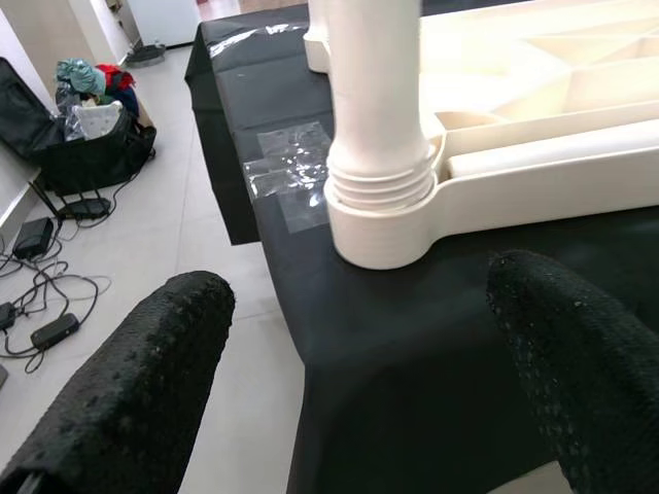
Measure the spot at (451,181) to the round collar located at (379,221), straight line. Tell me briefly.
1.6 inches
Depth of the round collar located at (379,221) from the viewer? Answer in a sentence.
The depth is 7.7 inches.
Depth reading at the spot at (270,57)? Answer in a sentence.
The depth is 20.1 inches.
distance from camera to the spot at (76,472)? Tell me briefly.
About 2.1 inches.
So how far away from us is the spot at (316,305) in this picture? Answer in a sentence.
Its depth is about 7.7 inches.
Is it the case that the spot at (451,181) lies farther from the camera than the spot at (8,307)?
no
How far is the spot at (622,461) from me, looking through this camera? Tell me briefly.
Somewhere near 2.4 inches.
